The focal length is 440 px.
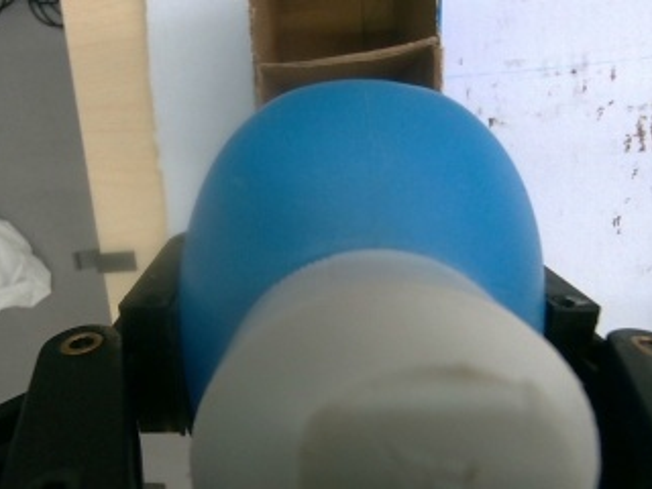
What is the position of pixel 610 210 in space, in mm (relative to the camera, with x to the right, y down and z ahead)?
(252, -30, 413)

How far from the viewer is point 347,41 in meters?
0.383

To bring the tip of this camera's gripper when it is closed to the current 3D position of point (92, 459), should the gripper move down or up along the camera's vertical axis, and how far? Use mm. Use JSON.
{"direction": "down", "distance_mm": 21}

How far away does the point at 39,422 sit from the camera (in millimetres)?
62

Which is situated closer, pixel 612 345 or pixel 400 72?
pixel 612 345

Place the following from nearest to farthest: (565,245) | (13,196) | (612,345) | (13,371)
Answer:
(612,345) < (565,245) < (13,196) < (13,371)

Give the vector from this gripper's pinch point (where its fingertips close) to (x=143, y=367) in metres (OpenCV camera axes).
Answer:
(-0.039, 0.018, -0.024)

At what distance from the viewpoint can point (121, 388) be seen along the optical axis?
0.070 metres

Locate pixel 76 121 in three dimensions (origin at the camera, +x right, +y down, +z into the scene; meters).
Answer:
(-0.621, -0.307, 1.051)

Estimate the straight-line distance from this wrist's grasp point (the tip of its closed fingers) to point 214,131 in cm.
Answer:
33.5

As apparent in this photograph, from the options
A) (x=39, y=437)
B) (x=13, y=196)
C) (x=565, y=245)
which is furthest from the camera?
(x=13, y=196)

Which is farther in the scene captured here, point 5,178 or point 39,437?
point 5,178

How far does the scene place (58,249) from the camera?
1.119 meters

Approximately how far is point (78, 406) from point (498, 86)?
0.409 meters

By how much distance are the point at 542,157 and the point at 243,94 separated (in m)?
0.274

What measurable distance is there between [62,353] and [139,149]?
392 millimetres

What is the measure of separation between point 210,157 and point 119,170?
100 millimetres

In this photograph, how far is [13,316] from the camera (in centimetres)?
115.6

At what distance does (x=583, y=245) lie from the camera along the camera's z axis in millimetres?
419

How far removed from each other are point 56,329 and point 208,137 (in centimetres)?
104.3

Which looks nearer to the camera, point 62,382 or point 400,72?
point 62,382

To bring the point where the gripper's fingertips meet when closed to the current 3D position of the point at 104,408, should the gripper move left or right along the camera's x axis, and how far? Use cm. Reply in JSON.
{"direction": "left", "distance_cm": 3.5}

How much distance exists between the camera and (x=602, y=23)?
0.382m

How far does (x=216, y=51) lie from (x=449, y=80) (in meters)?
0.209

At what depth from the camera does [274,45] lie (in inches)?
12.76

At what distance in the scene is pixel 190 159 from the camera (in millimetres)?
417

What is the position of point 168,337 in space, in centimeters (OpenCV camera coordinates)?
(-3.2, 1.9, 8.8)
